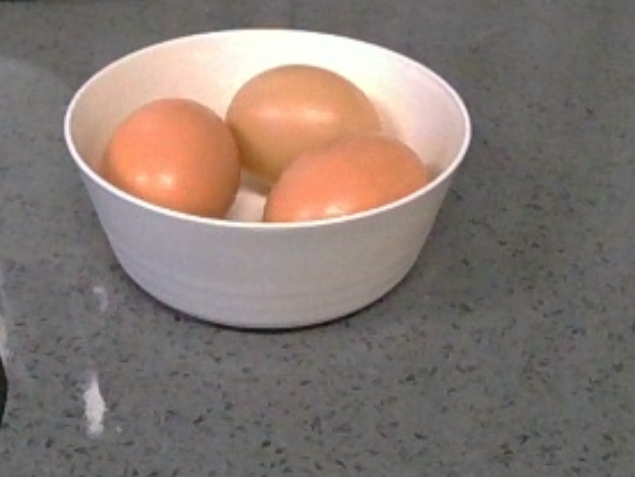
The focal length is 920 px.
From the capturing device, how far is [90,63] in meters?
0.40

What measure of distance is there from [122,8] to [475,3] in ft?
0.61

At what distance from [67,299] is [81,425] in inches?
1.99

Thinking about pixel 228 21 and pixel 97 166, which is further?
pixel 228 21

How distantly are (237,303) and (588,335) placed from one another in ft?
0.33

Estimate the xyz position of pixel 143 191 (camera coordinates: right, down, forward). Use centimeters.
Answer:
(-5.0, -1.4, 25.8)

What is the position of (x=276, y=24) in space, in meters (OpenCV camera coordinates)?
(-0.021, -0.106, 0.445)

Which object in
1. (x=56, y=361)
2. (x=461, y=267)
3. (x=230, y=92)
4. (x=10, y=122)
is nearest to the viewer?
(x=56, y=361)

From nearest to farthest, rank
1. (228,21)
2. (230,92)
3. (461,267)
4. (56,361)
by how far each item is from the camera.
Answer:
1. (56,361)
2. (461,267)
3. (230,92)
4. (228,21)

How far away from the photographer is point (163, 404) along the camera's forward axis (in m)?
0.24

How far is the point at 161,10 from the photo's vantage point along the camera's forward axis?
456 millimetres

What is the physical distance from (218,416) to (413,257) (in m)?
0.07

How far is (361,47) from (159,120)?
0.261ft

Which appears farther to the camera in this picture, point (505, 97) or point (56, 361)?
point (505, 97)

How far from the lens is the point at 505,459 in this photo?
22.8 cm

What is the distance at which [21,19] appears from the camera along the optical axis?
1.440 feet

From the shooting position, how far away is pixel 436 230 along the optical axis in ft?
1.00

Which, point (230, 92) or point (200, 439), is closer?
point (200, 439)

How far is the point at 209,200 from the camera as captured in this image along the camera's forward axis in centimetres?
26.5

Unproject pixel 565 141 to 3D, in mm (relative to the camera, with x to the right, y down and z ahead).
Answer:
(97, -39, 359)

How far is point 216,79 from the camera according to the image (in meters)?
0.31

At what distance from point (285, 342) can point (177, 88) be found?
3.96 inches

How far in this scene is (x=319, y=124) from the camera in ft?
0.93
